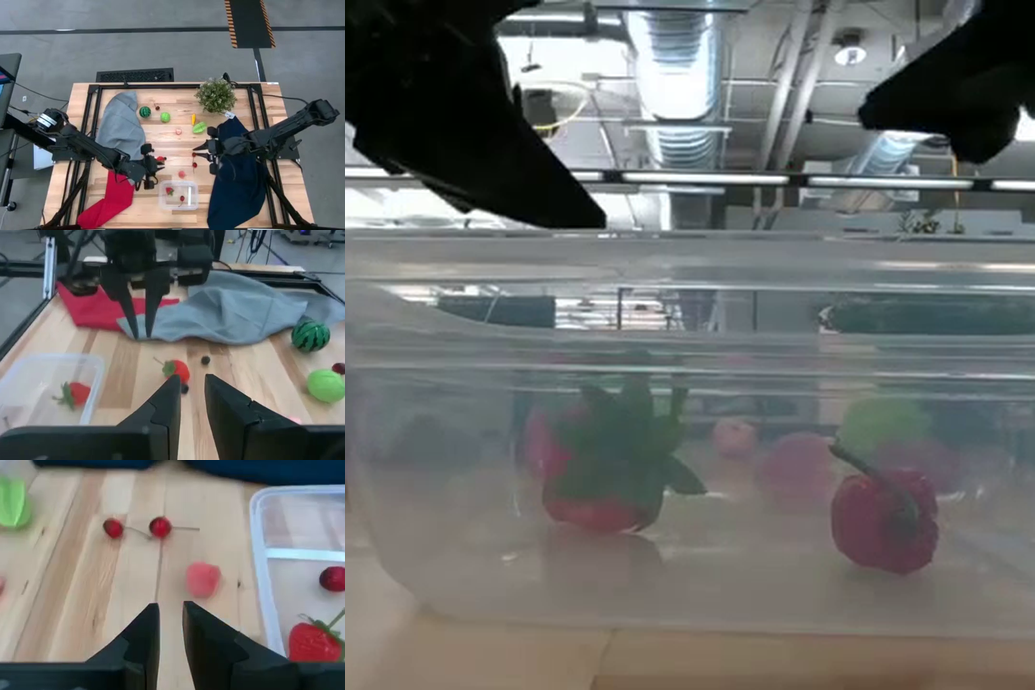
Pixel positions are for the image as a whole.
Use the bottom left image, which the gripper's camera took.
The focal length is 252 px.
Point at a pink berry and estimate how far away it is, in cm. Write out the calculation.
Pixel: (203, 578)
Endpoints: (203, 562), (203, 597)
Apparent size = 597 - 562 = 35 px
Actual size ≈ 3.1 cm
Depth = focal length · actual size / apparent size = 252 · 3.1 / 35 = 22.3 cm
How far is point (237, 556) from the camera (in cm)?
25.3
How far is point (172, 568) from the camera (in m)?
0.25
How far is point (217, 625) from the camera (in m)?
0.08
